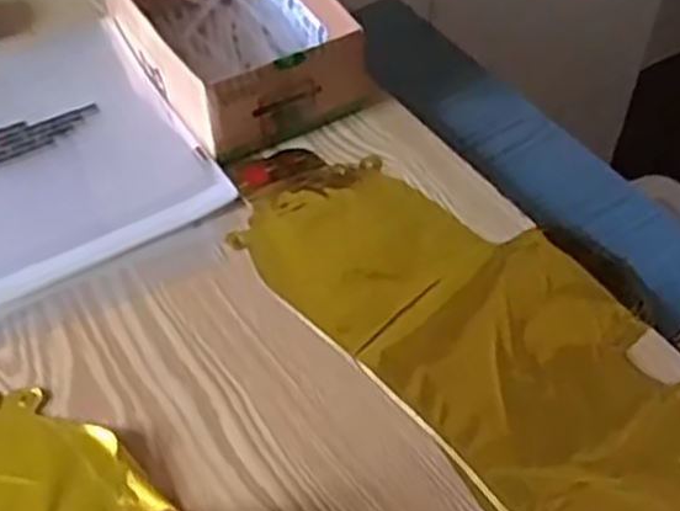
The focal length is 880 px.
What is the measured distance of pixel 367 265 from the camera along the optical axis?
568 mm

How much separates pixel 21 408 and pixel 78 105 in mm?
247

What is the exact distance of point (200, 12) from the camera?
2.332 feet

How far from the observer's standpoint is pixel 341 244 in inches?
22.81

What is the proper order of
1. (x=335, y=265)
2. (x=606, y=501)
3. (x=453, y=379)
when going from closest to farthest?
1. (x=606, y=501)
2. (x=453, y=379)
3. (x=335, y=265)

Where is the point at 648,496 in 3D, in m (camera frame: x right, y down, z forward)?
(0.169, 0.132, 0.458)

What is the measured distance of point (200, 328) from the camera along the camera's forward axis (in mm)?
541

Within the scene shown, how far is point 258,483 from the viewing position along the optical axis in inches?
18.59

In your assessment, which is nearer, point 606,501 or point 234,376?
point 606,501

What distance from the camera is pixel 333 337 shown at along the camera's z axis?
1.745 ft

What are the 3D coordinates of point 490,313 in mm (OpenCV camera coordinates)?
(95, 36, 539)

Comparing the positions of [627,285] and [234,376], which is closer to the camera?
[234,376]

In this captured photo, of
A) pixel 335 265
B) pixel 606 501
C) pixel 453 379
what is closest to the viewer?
pixel 606 501

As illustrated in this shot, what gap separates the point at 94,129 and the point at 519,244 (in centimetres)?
31.1

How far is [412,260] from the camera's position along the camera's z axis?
0.569 metres

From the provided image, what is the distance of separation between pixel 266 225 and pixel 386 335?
0.116m

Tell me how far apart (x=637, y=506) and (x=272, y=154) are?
34.7 cm

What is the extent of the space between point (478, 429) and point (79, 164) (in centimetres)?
33.2

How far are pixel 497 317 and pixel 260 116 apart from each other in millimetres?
216

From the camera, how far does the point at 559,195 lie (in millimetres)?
657

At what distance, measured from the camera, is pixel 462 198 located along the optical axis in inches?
23.78

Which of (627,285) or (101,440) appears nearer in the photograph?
(101,440)

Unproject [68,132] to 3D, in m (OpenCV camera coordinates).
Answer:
(-0.188, -0.085, 0.644)
